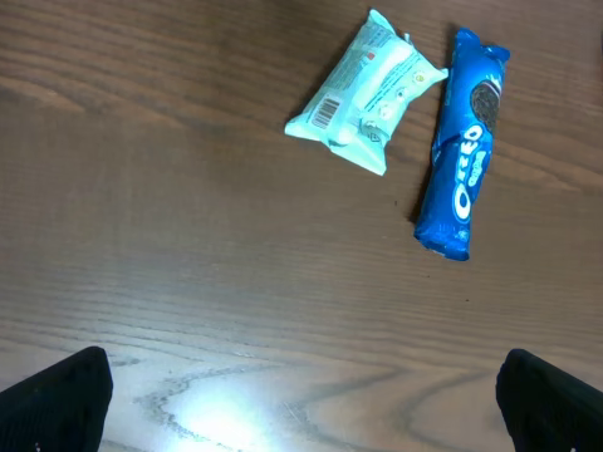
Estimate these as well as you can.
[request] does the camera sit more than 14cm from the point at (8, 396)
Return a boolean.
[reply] false
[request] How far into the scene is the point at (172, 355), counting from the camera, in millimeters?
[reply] 315mm
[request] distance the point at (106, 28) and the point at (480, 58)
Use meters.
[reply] 0.299m
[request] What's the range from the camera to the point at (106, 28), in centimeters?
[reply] 30.7cm
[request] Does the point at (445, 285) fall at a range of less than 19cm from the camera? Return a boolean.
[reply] false
